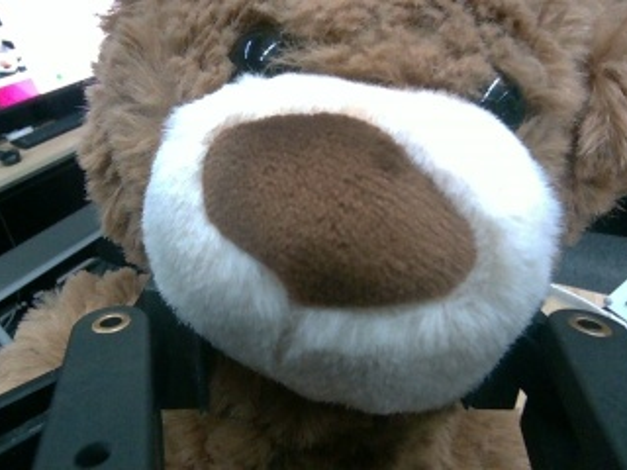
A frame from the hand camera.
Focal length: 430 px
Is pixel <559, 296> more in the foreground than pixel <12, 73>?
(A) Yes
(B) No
(A) Yes
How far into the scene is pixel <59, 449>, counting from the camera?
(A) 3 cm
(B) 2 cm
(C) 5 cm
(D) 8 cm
(C) 5 cm
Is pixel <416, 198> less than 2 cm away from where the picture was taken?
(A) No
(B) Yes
(A) No
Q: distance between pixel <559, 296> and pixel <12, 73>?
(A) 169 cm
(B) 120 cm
(A) 169 cm
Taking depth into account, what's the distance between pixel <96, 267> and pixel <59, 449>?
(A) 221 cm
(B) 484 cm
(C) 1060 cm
(A) 221 cm
